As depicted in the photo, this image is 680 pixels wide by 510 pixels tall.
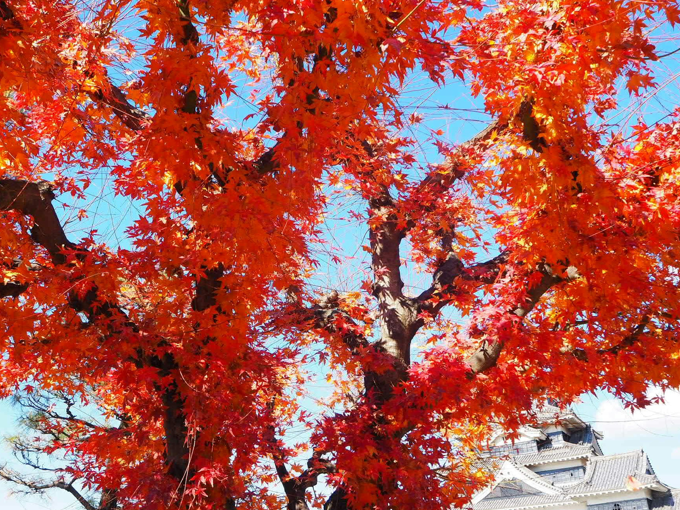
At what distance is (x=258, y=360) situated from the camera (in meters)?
4.82

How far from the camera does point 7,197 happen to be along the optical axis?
3.99m

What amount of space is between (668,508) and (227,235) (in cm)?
2184

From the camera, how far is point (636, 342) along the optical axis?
555 centimetres

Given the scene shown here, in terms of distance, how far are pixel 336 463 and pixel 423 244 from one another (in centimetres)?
286

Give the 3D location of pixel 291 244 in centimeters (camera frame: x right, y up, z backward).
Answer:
(-35, 7, -402)

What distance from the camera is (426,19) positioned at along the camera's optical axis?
2.93 m

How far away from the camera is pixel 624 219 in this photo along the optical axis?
472 centimetres

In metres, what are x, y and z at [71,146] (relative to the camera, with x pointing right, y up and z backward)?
(-2.16, 0.87, -4.38)

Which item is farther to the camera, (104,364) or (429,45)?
(104,364)

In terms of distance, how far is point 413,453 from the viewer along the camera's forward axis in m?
5.20

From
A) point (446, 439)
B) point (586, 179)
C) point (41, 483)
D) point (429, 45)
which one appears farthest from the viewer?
point (41, 483)

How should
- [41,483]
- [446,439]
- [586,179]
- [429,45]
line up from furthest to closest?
[41,483], [446,439], [586,179], [429,45]

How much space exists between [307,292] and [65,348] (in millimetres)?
3106

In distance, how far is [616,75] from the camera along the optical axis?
383cm

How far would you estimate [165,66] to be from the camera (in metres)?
3.52

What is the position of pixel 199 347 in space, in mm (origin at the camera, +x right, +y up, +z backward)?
(-1168, -773, -4534)

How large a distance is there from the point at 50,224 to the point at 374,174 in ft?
12.0

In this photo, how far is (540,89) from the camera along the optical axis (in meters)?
3.97

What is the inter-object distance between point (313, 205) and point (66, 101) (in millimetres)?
1964

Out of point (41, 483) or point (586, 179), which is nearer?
point (586, 179)

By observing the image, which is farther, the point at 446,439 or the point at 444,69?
the point at 446,439

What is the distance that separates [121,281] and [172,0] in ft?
9.39
